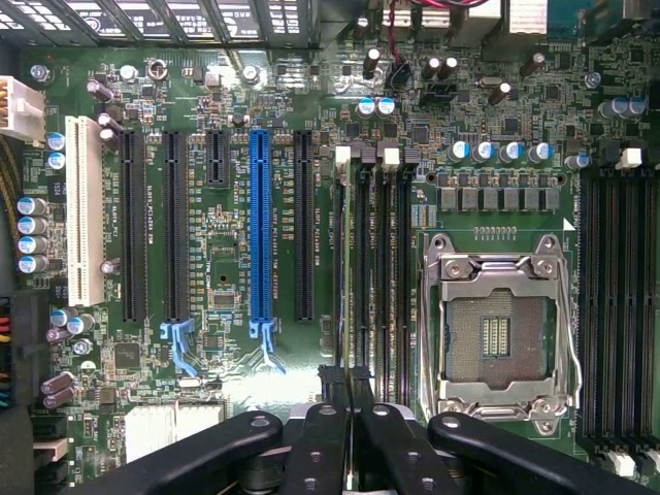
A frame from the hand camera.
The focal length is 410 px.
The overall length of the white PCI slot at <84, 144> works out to 0.086 m.
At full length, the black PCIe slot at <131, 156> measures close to 0.090 m.
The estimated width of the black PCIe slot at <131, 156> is 0.012 m.
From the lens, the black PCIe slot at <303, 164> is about 0.198 m away.
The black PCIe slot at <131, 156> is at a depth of 0.192 m.
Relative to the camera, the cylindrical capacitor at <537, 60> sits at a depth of 0.192 m.
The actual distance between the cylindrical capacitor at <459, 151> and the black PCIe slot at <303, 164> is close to 0.076 m.
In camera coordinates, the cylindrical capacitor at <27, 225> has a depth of 0.188 m.
